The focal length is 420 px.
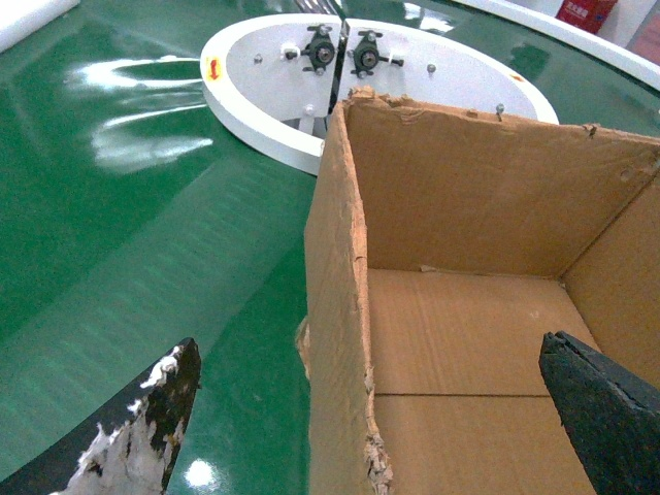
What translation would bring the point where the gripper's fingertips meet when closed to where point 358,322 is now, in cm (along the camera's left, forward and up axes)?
(0.2, 8.2, -0.6)

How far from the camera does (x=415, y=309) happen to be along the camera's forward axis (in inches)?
16.99

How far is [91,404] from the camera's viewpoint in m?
0.322

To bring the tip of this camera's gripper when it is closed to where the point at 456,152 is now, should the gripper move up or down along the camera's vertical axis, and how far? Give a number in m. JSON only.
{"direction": "up", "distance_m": 0.114}

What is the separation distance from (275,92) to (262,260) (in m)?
0.568

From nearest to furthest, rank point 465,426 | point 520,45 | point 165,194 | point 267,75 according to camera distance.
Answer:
point 465,426
point 165,194
point 267,75
point 520,45

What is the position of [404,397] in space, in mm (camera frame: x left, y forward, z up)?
(-55, 364, -123)

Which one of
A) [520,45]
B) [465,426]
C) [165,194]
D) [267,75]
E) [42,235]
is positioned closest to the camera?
[465,426]

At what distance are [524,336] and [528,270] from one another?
90mm

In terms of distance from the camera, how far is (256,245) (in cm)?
46.2

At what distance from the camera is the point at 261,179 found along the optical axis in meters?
0.540

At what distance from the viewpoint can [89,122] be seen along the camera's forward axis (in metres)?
0.568

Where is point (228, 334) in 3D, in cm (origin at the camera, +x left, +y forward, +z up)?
(10.6, 38.3, -7.2)

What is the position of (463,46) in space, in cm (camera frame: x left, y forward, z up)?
(-27.4, 92.9, 47.8)

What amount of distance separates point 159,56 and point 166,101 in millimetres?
162

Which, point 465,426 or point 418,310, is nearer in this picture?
point 465,426

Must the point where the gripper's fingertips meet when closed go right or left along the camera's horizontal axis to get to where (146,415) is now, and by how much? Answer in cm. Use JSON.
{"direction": "left", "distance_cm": 4.3}

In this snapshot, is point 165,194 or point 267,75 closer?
point 165,194

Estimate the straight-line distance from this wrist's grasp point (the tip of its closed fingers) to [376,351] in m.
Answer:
0.296

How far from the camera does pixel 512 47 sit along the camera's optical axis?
3.629 ft

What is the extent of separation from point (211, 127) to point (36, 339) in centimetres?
37.1

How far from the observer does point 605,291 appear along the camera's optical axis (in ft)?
1.425

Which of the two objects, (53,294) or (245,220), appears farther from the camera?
(245,220)

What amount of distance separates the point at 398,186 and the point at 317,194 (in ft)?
0.251

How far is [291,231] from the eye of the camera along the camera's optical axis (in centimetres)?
48.6

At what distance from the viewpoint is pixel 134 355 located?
35.5 centimetres

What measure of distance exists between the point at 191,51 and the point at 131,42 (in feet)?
0.343
